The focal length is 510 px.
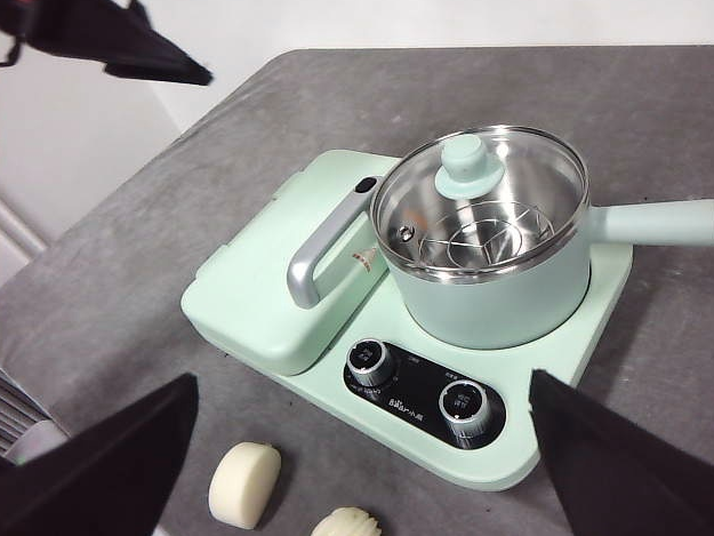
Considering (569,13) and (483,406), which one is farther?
(569,13)

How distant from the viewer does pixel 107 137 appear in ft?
4.946

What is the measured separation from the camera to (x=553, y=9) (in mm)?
712

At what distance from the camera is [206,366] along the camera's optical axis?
1.805 ft

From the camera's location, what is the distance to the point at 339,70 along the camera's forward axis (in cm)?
93.3

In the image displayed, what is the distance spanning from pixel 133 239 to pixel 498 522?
63.6 cm

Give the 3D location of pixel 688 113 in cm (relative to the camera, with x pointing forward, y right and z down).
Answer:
(56.1, 36.3, -16.9)

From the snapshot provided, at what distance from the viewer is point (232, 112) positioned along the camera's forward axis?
0.962 m

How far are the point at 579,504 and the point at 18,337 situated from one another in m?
0.782

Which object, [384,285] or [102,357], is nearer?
[384,285]

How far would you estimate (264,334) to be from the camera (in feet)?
1.418

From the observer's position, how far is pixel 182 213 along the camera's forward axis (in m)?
0.778

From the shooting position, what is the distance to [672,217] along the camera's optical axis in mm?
336

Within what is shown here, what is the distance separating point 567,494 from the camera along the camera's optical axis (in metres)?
0.104

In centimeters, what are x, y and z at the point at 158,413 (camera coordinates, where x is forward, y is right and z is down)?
(10.2, -3.9, 2.8)

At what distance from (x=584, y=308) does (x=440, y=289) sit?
0.387 ft

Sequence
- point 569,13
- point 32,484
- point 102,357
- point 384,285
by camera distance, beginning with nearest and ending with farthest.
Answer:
point 32,484 → point 384,285 → point 102,357 → point 569,13

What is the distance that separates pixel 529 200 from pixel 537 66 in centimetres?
43.9

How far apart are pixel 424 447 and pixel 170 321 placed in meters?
0.382

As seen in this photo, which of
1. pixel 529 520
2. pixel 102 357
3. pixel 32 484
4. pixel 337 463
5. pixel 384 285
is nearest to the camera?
pixel 32 484

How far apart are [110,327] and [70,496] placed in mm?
632

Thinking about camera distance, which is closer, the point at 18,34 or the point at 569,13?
the point at 18,34

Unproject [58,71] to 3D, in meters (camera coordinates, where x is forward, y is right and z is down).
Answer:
(1.364, -0.783, -0.517)
